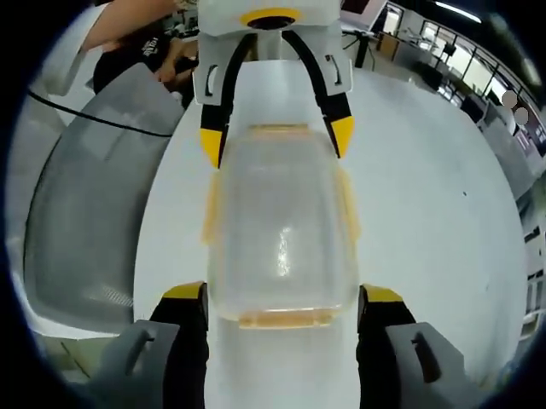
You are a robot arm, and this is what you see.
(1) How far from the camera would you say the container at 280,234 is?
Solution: The container at 280,234 has a depth from the camera of 12.4 cm.
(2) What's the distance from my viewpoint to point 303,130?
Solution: The z-distance from the camera to point 303,130 is 17.5 cm.
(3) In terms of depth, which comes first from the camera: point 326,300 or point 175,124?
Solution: Of point 326,300 and point 175,124, nearest the camera position is point 326,300.
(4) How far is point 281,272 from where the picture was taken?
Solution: The distance between the lens and point 281,272 is 11.3 cm.
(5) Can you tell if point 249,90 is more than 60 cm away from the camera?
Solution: No
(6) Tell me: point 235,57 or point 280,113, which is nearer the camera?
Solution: Checking point 235,57 against point 280,113, the one with less depth is point 235,57.
